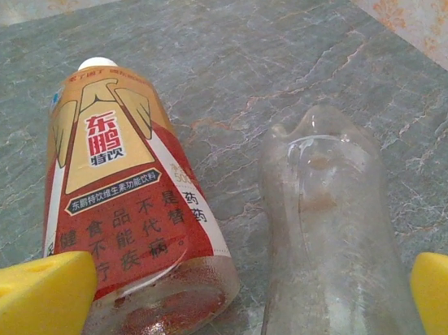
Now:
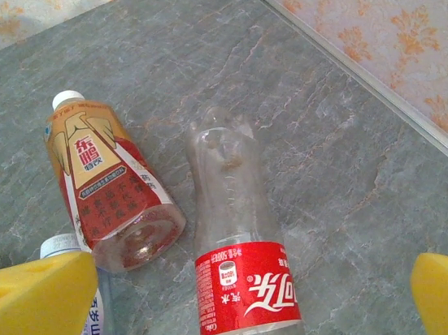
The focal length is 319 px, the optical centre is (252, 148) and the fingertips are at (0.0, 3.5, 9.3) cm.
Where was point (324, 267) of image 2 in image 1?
out of view
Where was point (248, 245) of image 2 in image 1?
out of view
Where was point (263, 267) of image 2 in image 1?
out of view
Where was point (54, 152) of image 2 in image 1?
[54, 130]
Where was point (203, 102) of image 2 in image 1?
[279, 110]
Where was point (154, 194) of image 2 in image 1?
[203, 232]
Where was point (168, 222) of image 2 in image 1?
[213, 289]
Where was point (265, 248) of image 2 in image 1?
out of view
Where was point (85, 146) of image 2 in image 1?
[103, 126]
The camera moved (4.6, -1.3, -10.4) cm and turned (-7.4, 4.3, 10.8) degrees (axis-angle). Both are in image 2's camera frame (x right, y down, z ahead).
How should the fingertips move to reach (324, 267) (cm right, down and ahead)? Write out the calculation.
Same point in image 1: out of view, so can't triangulate
Estimated depth ~ 23.7 cm
Right of the camera = (x - centre x) * depth / focal length = (324 - 252) * 23.7 / 319 = 5.3 cm
Down from the camera = (y - centre y) * depth / focal length = (267 - 148) * 23.7 / 319 = 8.8 cm
From the fingertips = (right, down, depth) - fingertips = (5.3, 8.8, 23.7) - (0.0, 3.5, 9.3) = (5.3, 5.3, 14.4) cm
Would the fingertips close on that exact spot? no
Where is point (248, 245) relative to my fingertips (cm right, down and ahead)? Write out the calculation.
Same point in image 1: out of view, so can't triangulate
Estimated depth ~ 19.2 cm
Right of the camera = (x - centre x) * depth / focal length = (248 - 252) * 19.2 / 319 = -0.2 cm
Down from the camera = (y - centre y) * depth / focal length = (245 - 148) * 19.2 / 319 = 5.8 cm
From the fingertips = (right, down, depth) - fingertips = (-0.2, 5.8, 19.2) - (0.0, 3.5, 9.3) = (-0.2, 2.3, 9.9) cm
Would the fingertips close on that exact spot? no
